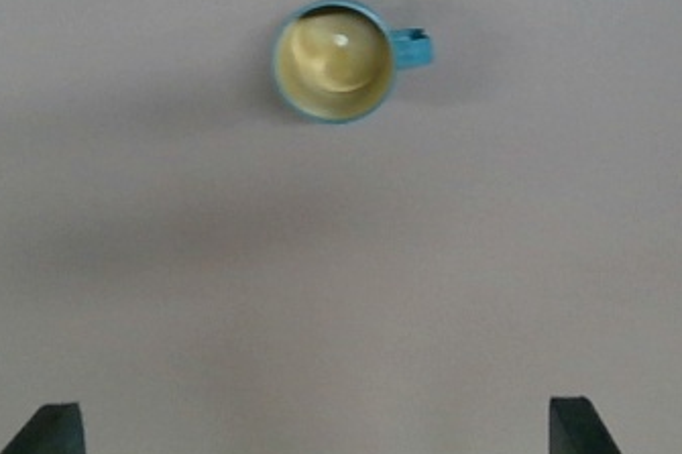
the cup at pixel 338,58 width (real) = 9.1 cm.
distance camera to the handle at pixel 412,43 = 55.6 cm.
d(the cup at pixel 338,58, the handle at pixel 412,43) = 6.8 cm.
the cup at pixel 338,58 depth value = 59.8 cm.
